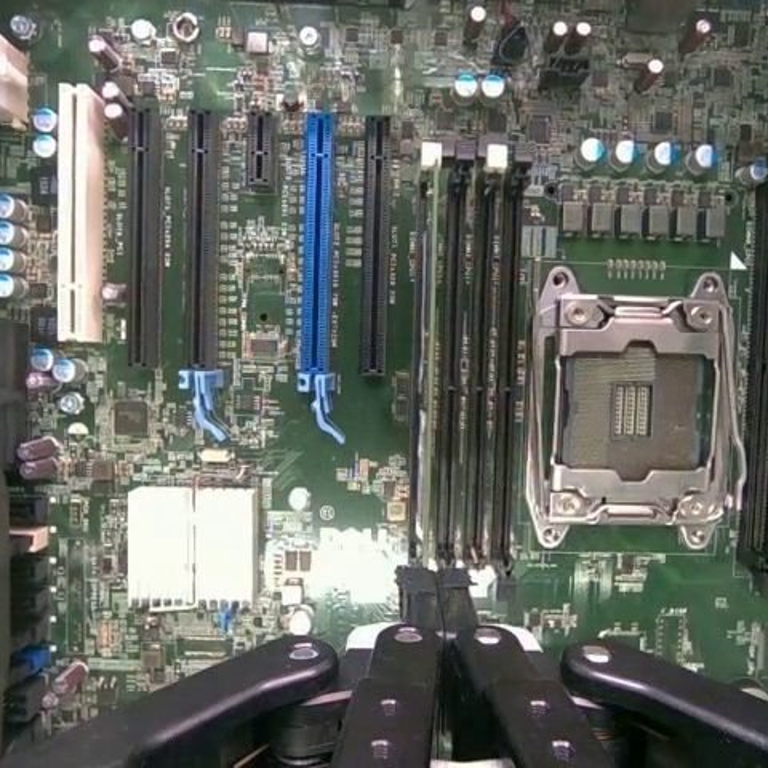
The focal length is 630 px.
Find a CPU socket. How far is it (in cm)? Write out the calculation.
Pixel: (631, 392)
Opposite edges: (635, 523), (637, 297)
Apparent size = √((637 - 635)² + (523 - 297)²) = 226 px
Actual size ≈ 8.2 cm
Distance from the camera = focal length × actual size / apparent size = 630 × 8.2 / 226 = 22.9 cm
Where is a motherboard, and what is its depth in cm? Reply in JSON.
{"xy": [490, 288], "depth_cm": 22.8}
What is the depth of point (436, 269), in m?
0.23
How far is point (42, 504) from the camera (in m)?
0.22
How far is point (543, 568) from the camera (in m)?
0.23
